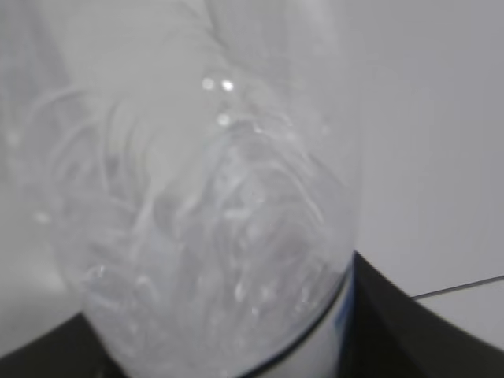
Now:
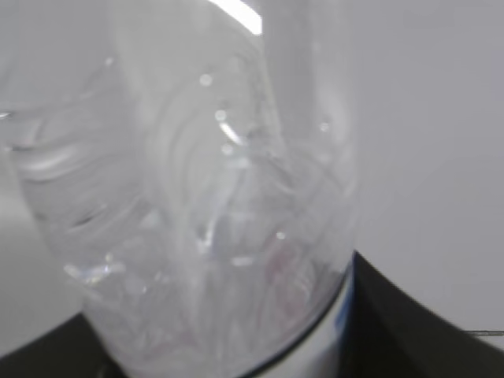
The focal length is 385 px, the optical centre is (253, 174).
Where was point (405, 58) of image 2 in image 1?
out of view
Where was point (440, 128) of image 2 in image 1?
out of view
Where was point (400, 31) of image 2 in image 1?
out of view
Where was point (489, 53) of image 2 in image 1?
out of view
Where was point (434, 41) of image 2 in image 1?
out of view
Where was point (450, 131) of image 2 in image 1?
out of view
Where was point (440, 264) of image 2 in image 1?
out of view
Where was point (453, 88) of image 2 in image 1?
out of view
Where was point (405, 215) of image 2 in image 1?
out of view
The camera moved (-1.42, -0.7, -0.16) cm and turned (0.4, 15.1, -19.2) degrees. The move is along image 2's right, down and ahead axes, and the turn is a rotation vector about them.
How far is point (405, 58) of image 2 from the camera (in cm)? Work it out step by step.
In image 1: out of view, so can't triangulate
Depth ≈ 36.1 cm
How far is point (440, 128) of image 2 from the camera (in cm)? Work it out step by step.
In image 1: out of view, so can't triangulate
Depth ≈ 34.5 cm
